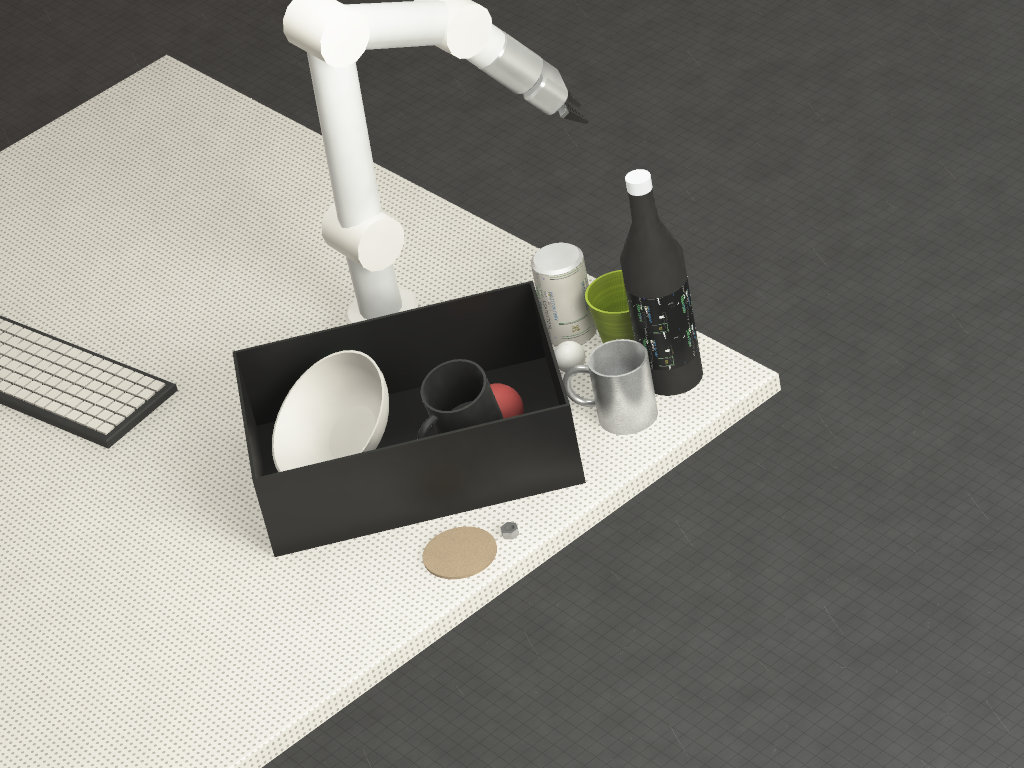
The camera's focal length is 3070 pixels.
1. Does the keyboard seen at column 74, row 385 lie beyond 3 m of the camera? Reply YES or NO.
YES
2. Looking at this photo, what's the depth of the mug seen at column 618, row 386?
3.67 m
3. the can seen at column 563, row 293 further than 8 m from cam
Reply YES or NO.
NO
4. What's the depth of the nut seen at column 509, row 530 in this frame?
3.61 m
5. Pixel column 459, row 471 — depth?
3.61 m
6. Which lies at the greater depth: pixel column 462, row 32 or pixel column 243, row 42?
pixel column 243, row 42
